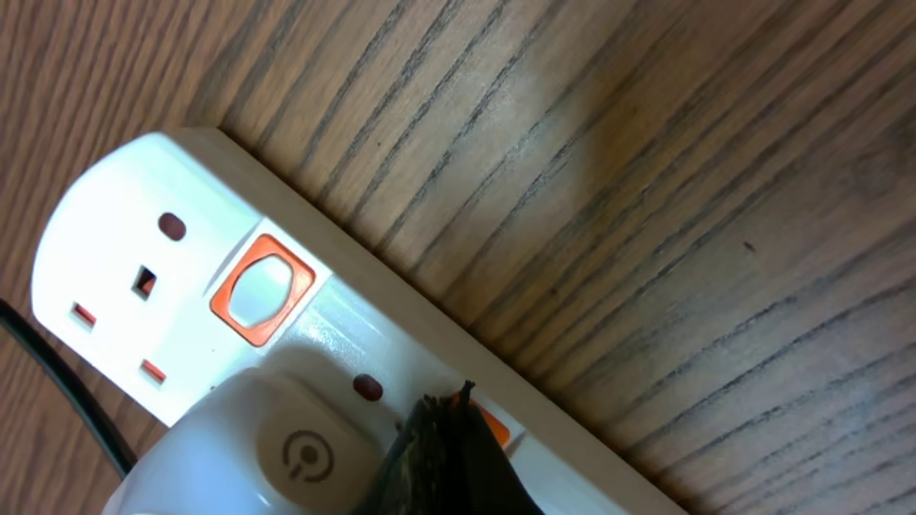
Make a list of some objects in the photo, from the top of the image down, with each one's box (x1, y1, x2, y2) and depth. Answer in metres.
white power strip: [31, 129, 681, 514], 0.101 m
black cable: [0, 299, 136, 479], 0.165 m

